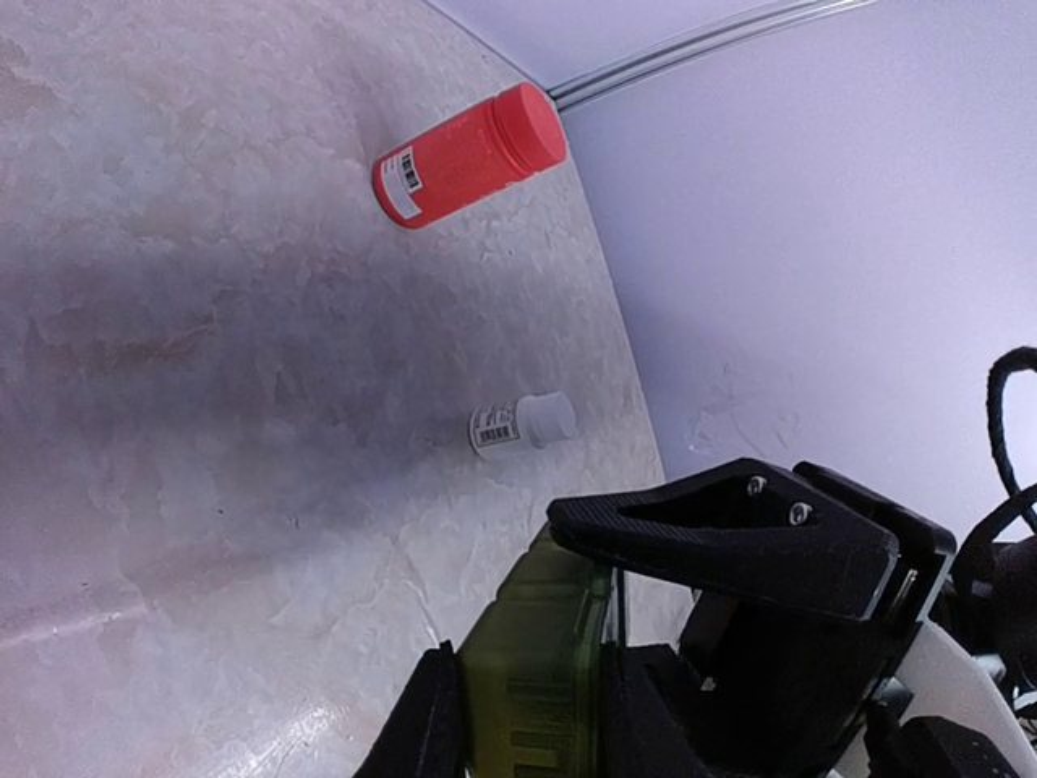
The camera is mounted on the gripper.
What gripper opening do I need for the small white bottle at (520, 425) (millimeters)?
30 mm.
closer one? the small white bottle at (520, 425) / the red bottle at (509, 136)
The red bottle.
How long is it, the small white bottle at (520, 425) (millimeters)?
66 mm.
